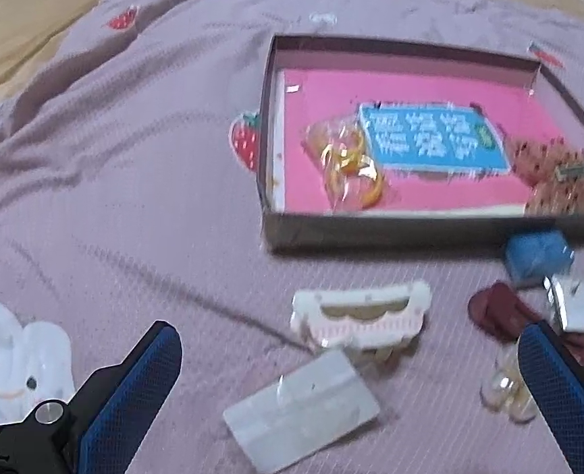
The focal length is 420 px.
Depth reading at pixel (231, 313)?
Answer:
The camera is 23.0 centimeters from pixel (231, 313).
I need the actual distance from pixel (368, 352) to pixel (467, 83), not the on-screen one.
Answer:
About 32.2 centimeters, straight-line.
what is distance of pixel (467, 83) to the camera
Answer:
I'd say 39.1 centimeters.
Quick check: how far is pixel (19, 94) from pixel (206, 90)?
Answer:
roughly 18.4 centimeters
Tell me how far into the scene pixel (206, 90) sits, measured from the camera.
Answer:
Roughly 34.9 centimeters from the viewpoint.
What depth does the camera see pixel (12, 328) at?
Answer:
Somewhere near 22.0 centimeters.
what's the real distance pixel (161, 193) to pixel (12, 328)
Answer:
I'd say 14.2 centimeters.
